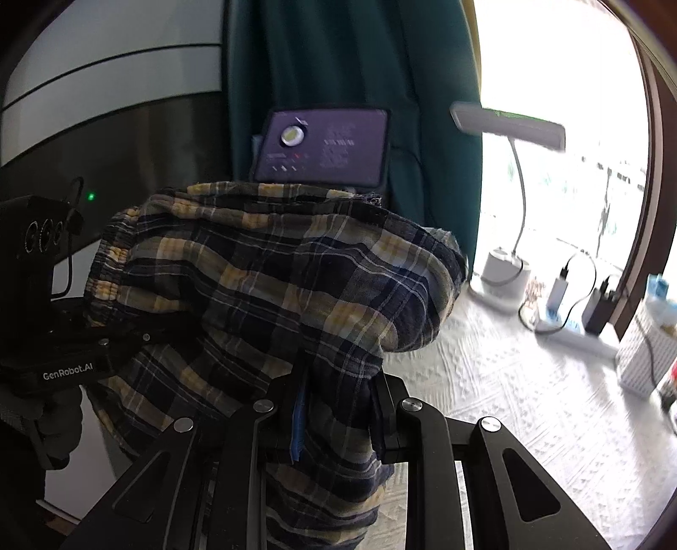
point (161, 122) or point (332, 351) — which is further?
point (161, 122)

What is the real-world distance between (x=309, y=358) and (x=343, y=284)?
0.036 m

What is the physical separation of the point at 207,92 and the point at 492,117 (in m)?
0.529

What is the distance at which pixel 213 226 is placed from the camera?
0.152 metres

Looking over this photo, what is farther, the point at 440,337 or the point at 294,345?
the point at 440,337

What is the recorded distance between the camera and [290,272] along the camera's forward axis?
0.133 m

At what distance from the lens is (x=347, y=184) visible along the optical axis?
395 mm

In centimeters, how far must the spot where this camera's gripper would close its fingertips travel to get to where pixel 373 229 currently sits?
7.0

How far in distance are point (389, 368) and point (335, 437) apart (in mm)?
203

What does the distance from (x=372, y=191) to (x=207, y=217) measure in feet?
0.962

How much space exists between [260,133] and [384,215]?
1.624 feet

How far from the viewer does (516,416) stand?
0.208 m

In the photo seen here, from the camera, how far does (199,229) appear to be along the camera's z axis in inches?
5.99

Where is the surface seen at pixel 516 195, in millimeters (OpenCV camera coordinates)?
(330, -172, 367)

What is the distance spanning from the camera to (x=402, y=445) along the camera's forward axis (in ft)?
0.214

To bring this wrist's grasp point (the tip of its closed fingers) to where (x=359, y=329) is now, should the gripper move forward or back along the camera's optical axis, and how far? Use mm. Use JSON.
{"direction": "back", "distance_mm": 30}

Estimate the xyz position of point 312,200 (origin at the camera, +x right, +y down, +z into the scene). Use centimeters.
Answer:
(-1.4, -5.6, 15.7)

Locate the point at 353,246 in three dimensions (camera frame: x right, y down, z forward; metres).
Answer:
(0.009, -0.021, 0.125)

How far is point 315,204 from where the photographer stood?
153mm

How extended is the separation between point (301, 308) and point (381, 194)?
32.4cm

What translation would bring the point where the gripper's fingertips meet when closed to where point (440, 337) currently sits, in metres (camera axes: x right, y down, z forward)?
(0.138, 0.026, 0.192)

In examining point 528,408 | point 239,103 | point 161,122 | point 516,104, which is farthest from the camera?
point 239,103

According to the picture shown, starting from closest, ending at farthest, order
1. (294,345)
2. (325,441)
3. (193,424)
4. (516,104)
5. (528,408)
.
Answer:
(193,424) → (325,441) → (294,345) → (528,408) → (516,104)

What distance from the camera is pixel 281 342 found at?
124 mm

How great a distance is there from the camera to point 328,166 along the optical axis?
0.402 m

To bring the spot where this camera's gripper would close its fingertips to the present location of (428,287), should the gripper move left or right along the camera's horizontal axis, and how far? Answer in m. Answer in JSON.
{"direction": "right", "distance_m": 0.041}
